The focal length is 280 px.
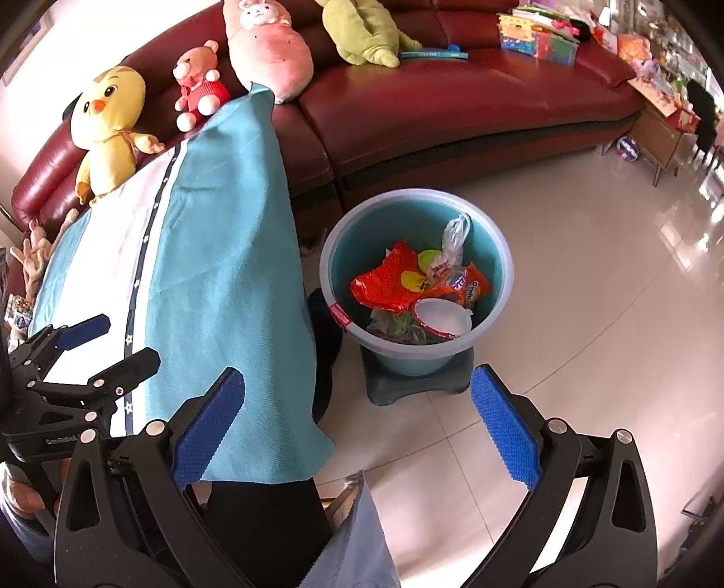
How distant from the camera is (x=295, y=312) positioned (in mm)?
272

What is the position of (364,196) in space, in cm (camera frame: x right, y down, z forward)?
(1.6, -25.6, 72.3)

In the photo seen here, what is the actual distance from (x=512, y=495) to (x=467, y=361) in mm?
385

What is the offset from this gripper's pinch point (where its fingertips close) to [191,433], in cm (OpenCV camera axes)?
(-4.9, 0.4, -6.7)

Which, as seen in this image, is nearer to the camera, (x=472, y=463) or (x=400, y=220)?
(x=400, y=220)

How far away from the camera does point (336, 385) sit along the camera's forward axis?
681 millimetres

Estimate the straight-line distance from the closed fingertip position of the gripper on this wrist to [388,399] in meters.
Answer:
0.519

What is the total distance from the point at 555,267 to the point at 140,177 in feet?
3.986

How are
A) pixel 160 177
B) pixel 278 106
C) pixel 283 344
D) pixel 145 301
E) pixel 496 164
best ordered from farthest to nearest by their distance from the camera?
pixel 496 164 > pixel 278 106 > pixel 160 177 > pixel 145 301 > pixel 283 344

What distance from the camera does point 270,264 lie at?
0.904 ft

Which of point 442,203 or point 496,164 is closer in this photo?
point 442,203

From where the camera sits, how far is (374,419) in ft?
2.058

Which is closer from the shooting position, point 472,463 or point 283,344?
point 283,344

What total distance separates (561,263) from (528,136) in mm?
424

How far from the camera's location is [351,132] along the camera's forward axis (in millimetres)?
548

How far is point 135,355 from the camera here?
0.404 ft

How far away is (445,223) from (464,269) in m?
0.109

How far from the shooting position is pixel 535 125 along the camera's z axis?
618 millimetres

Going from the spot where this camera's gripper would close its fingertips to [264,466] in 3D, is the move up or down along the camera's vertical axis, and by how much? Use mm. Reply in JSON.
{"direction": "down", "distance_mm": 106}

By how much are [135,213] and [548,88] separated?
1222 millimetres

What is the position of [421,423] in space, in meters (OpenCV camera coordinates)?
(0.152, 0.313, 0.602)

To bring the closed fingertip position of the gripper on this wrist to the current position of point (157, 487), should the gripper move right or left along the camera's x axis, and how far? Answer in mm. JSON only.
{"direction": "left", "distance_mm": 47}

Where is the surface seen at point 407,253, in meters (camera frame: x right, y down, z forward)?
(0.076, -0.060, 0.426)

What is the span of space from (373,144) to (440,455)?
73.5cm

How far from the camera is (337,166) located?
22.77 inches

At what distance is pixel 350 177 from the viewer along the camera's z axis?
0.644 metres

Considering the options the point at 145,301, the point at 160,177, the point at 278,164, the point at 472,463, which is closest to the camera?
the point at 145,301
